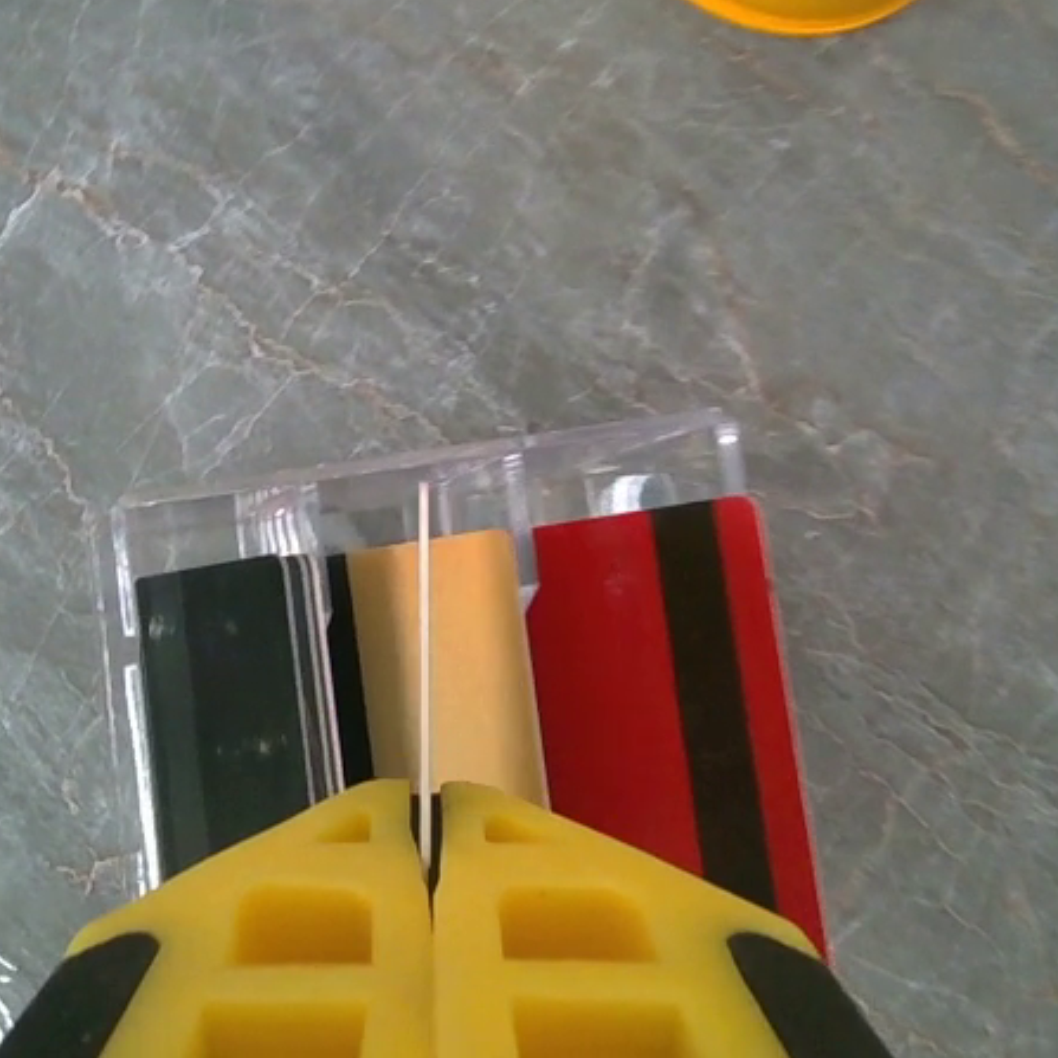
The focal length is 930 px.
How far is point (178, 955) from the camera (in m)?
0.061
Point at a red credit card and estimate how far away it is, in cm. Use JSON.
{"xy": [652, 616], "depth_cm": 14.5}
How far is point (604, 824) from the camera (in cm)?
14.5
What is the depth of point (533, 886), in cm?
7.0
